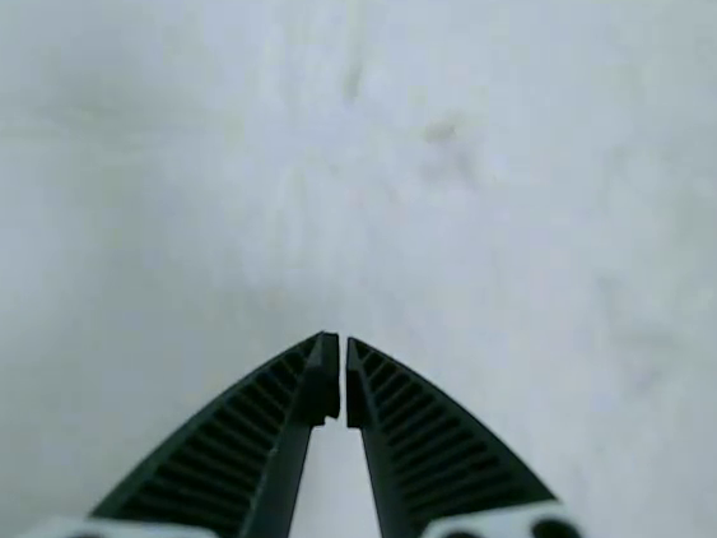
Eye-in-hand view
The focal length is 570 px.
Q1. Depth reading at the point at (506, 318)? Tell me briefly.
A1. The range from the camera to the point at (506, 318) is 0.156 m.

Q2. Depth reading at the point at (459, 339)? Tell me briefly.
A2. The range from the camera to the point at (459, 339) is 0.157 m.

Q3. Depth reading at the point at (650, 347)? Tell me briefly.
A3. The range from the camera to the point at (650, 347) is 0.148 m.

